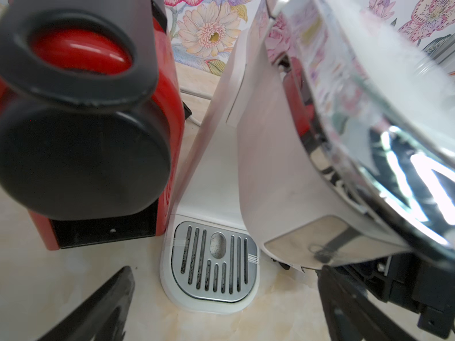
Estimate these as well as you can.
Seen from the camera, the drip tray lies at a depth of 214 mm.
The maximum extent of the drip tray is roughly 98 mm.
